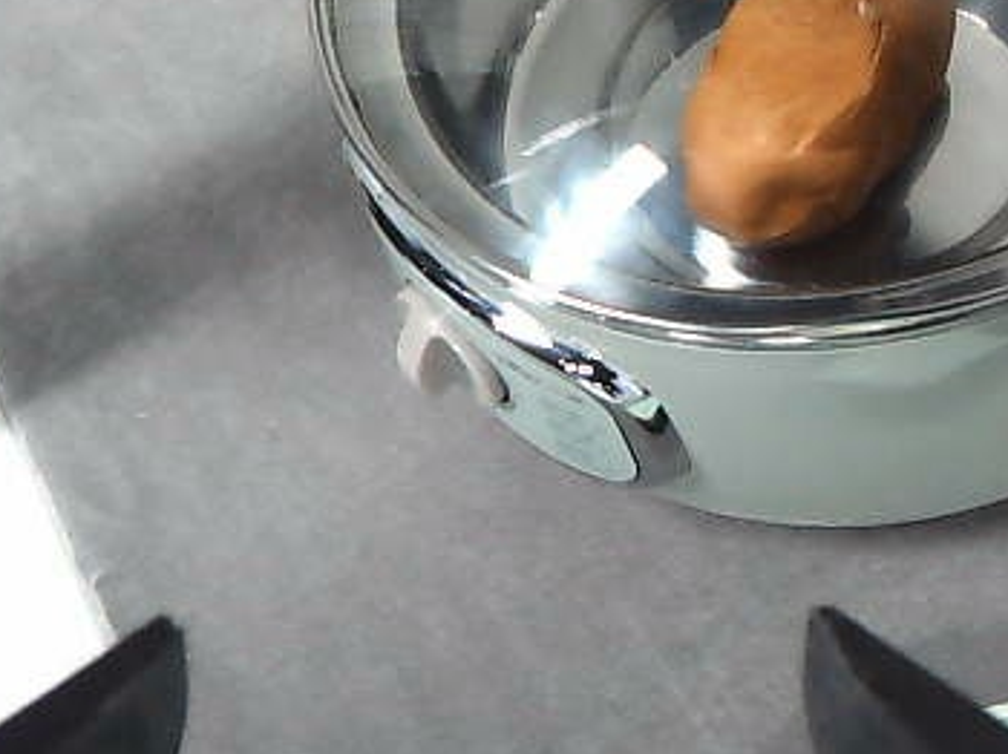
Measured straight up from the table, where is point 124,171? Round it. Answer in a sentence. Point 124,171 is 0 centimetres above the table.
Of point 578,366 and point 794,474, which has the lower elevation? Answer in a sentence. The one that's lower is point 794,474.
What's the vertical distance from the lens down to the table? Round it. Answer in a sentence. The lens's height over the table is 37 centimetres.
